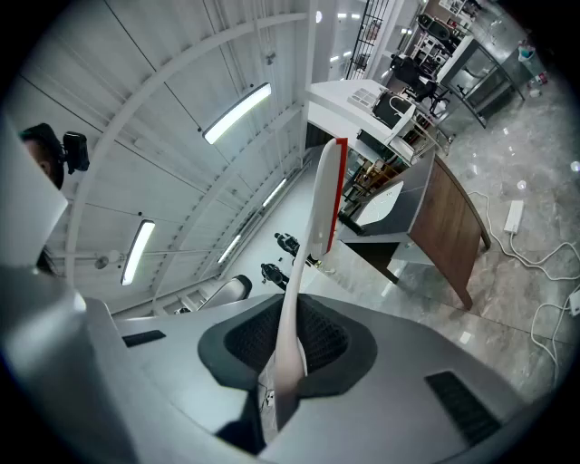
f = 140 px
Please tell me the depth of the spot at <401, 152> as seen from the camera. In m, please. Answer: 1.87 meters
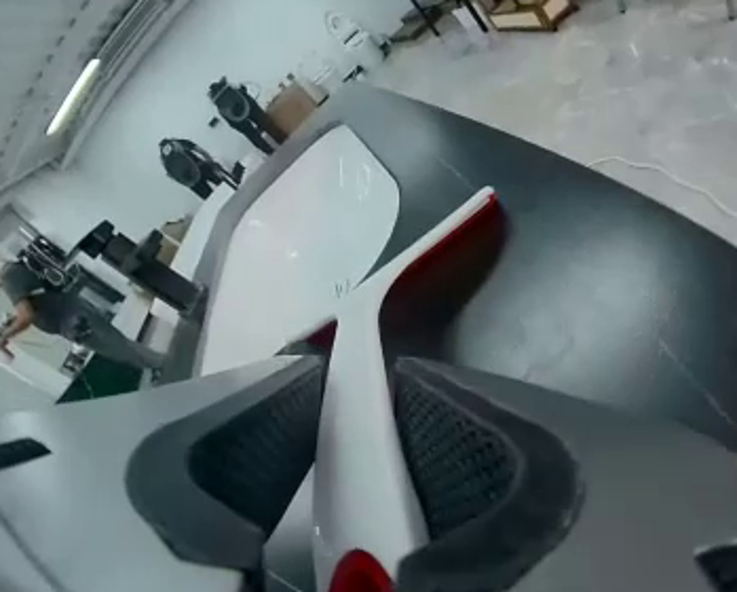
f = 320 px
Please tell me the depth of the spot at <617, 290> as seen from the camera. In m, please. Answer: 0.12 meters
